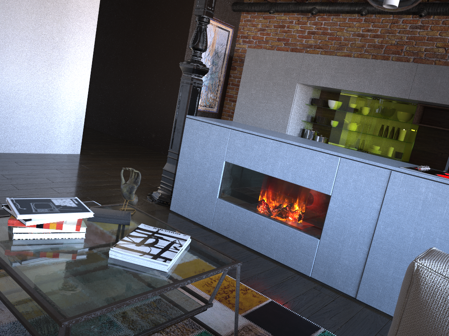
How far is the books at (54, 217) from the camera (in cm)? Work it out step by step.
Endpoints: (3, 205), (93, 215)
Real size ≈ 34.9 cm
Size in pixels = √((93 − 3)² + (215 − 205)²) = 91 px
Focal length ≈ 390 px
Depth = focal length × real size / size in pixels = 390 × 34.9 / 91 = 149.6 cm
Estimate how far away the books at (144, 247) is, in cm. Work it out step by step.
Endpoints: (109, 256), (190, 239)
Real size ≈ 32.3 cm
Size in pixels = √((190 − 109)² + (256 − 239)²) = 83 px
Depth = focal length × real size / size in pixels = 390 × 32.3 / 83 = 151.8 cm
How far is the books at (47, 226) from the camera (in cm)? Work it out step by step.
Endpoints: (7, 221), (84, 225)
Real size ≈ 29.1 cm
Size in pixels = √((84 − 7)² + (225 − 221)²) = 77 px
Depth = focal length × real size / size in pixels = 390 × 29.1 / 77 = 147.4 cm
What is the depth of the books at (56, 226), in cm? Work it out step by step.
Endpoints: (7, 223), (86, 226)
Real size ≈ 30.6 cm
Size in pixels = √((86 − 7)² + (226 − 223)²) = 79 px
Depth = focal length × real size / size in pixels = 390 × 30.6 / 79 = 151.1 cm
